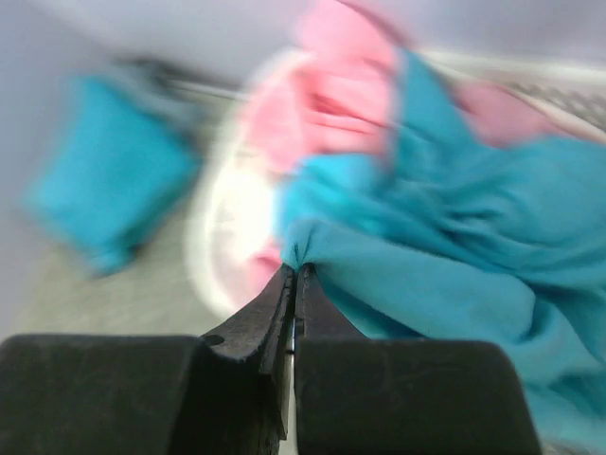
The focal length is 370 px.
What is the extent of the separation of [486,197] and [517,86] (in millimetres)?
80

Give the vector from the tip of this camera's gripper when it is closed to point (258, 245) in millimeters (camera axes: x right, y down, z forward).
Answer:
(-42, -1, 188)

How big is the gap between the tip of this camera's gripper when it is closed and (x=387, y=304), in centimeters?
3.9

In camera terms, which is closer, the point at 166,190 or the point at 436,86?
the point at 436,86

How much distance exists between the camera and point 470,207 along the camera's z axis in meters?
0.236

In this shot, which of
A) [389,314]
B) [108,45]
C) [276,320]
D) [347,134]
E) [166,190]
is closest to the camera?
[276,320]

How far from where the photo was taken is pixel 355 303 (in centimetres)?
15.1

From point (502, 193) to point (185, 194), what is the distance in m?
0.369

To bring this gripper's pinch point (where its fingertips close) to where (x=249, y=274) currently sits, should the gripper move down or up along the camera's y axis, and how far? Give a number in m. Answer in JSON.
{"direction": "down", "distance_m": 0.024}

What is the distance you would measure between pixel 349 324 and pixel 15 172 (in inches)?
25.37

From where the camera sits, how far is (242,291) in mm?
308

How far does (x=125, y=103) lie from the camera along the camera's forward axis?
46.3 centimetres

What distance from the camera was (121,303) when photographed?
48.6cm

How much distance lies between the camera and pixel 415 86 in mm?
251

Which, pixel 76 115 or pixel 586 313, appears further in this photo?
pixel 76 115

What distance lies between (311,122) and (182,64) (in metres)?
0.336

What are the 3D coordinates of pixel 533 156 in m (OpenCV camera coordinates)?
(0.134, -0.042, 0.222)

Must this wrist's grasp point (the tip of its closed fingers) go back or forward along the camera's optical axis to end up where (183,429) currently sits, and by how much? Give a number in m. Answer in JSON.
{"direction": "back", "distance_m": 0.117}

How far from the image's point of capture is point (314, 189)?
0.882 ft

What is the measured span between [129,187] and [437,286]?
38.8 cm

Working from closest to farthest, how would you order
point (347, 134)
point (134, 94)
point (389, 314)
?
point (389, 314), point (347, 134), point (134, 94)

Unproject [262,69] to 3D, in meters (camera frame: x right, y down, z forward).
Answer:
(-0.055, -0.177, 0.421)

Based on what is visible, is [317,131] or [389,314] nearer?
[389,314]

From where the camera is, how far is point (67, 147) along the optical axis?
484mm

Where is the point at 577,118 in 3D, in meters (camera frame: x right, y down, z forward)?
(0.175, -0.071, 0.241)

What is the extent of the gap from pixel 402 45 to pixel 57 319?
23.02 inches

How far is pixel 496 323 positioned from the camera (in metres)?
0.168
